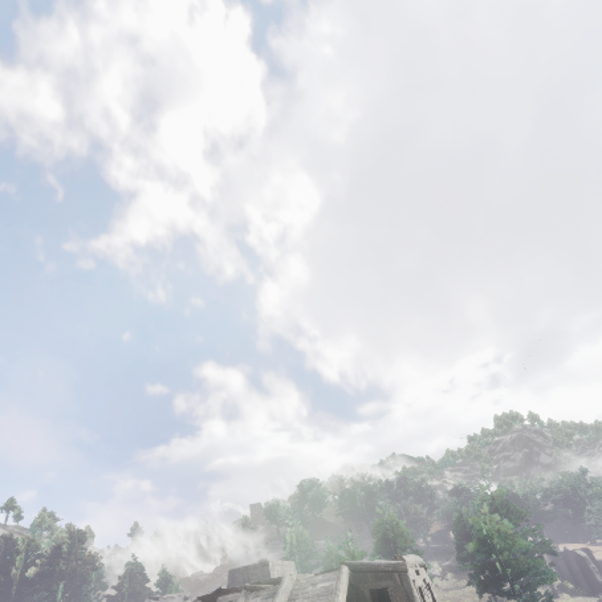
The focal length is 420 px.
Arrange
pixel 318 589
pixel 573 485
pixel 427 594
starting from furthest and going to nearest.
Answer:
pixel 573 485, pixel 427 594, pixel 318 589

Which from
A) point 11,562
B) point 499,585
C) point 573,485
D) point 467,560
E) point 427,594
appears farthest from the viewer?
point 573,485

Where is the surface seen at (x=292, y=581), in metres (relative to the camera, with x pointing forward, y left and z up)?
(16.28, 0.41, -11.64)

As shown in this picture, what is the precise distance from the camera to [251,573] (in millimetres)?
34347

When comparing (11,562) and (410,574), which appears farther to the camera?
(11,562)

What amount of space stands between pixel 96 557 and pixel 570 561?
62.1 meters

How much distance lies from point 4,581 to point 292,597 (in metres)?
57.0

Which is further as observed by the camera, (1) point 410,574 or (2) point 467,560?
(2) point 467,560

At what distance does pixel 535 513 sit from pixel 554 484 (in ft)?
20.6

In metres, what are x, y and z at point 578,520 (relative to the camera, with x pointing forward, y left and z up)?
(76.44, -49.07, -40.09)

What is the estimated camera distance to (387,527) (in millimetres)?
36076

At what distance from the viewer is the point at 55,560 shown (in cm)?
5185

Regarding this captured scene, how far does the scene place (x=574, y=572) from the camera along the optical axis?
50129mm

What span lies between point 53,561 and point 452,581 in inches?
2290

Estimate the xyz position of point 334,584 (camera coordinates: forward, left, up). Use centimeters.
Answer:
(1526, -123, -1092)

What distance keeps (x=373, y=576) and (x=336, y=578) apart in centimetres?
147

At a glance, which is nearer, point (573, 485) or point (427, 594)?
point (427, 594)

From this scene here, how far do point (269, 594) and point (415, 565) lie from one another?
6.26 meters

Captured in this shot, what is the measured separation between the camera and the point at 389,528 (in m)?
36.0

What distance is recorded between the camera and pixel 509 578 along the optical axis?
2782cm

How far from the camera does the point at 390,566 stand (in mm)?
15705

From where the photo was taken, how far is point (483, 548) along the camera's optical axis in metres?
29.5

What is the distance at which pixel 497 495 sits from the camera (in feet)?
131
